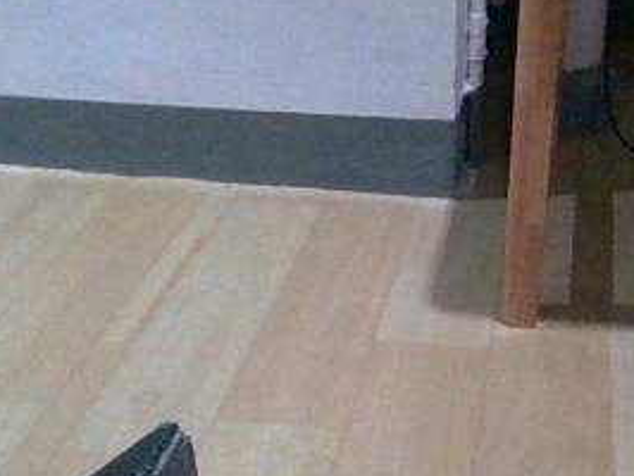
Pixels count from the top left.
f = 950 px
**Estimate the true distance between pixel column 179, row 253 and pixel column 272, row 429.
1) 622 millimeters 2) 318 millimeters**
2

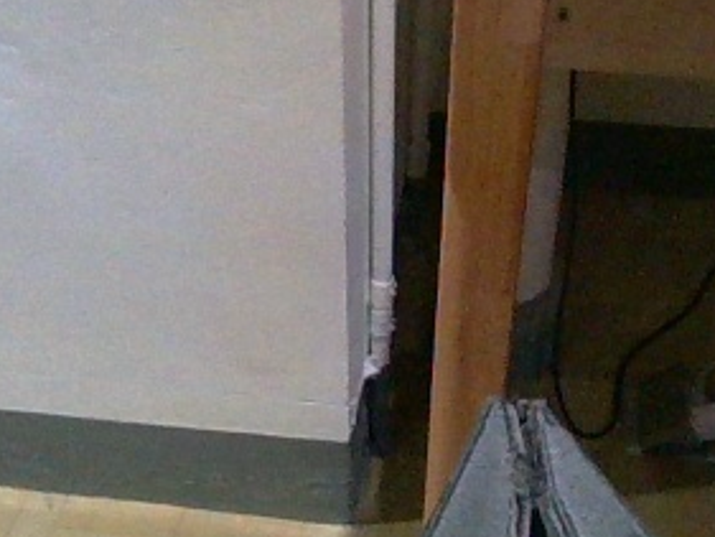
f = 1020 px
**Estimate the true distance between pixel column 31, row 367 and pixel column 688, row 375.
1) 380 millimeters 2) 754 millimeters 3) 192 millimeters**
2

